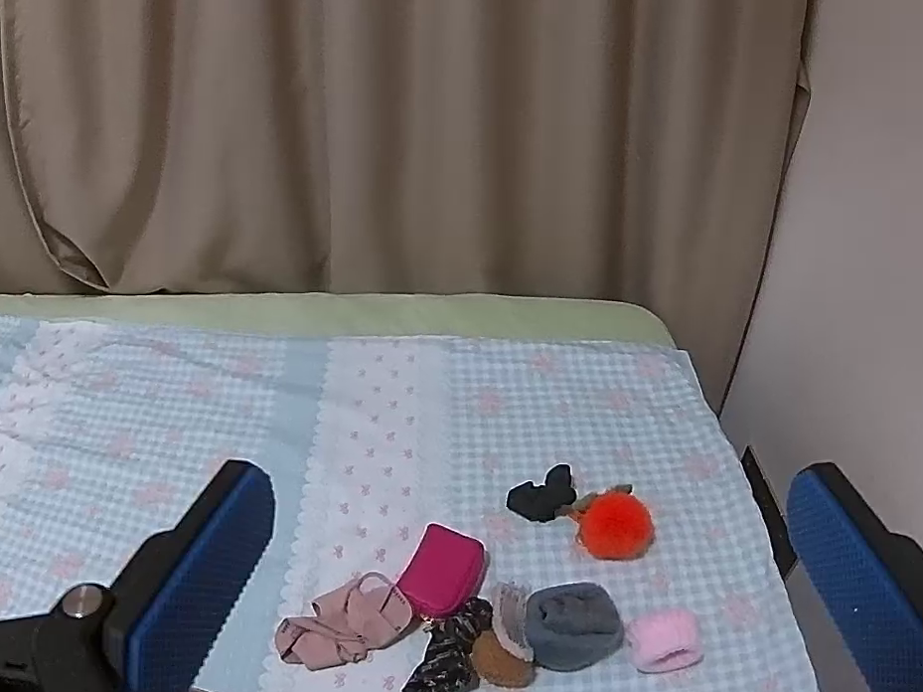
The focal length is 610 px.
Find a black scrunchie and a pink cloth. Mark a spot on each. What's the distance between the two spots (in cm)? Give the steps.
Black scrunchie: pixel (540, 497), depth ≈ 67.5 cm
Pink cloth: pixel (340, 631), depth ≈ 52.3 cm
Offset in the image plane ≈ 22.8 cm
Depth offset = 67.5 - 52.3 = 15.2 cm
Total distance = sqrt(offset in the image plane^2 + depth offset^2) = sqrt(22.8^2 + 15.2^2) = 27.4 cm
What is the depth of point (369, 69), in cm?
89.0
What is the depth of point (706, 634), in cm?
54.5
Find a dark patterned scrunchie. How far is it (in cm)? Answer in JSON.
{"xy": [446, 656], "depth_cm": 50.1}
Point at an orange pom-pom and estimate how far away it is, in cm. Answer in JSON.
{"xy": [615, 524], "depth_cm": 61.5}
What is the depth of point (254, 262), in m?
1.021
